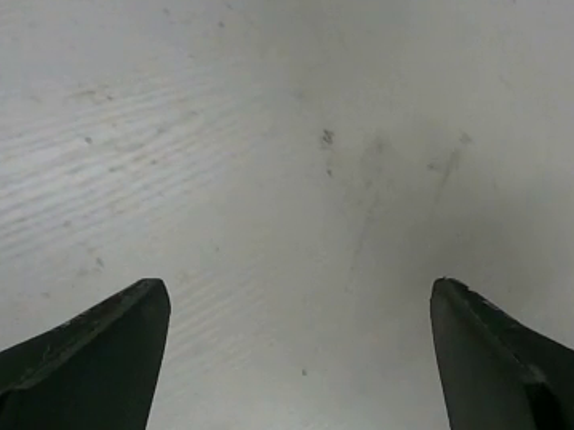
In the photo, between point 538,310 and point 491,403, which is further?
point 538,310

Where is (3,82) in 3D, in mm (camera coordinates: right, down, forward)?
(-110, -52, 248)

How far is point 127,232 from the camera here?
0.847ft

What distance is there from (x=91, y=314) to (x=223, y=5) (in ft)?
0.723

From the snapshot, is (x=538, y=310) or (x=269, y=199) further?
(x=538, y=310)

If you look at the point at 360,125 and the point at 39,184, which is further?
the point at 360,125

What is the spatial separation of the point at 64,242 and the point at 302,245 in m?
0.107

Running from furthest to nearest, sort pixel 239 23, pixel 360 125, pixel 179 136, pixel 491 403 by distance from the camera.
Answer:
pixel 360 125
pixel 239 23
pixel 179 136
pixel 491 403

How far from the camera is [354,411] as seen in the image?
29.0 centimetres

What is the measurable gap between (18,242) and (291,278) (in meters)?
0.117

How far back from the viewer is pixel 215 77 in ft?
0.965

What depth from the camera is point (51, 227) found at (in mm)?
245

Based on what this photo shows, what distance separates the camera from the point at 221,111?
292 mm

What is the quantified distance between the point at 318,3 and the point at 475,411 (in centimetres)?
27.1

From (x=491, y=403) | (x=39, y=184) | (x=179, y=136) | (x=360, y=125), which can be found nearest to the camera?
(x=491, y=403)

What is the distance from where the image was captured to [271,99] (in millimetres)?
307

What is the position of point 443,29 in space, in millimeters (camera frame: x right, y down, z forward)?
(96, -113, 378)

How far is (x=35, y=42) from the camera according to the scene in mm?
258

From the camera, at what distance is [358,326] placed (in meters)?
0.302

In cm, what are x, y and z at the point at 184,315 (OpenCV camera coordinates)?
(-4.2, 4.2, 26.2)

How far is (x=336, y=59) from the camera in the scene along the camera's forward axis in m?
0.332

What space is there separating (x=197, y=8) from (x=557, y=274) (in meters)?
0.264

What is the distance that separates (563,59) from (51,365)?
0.431m
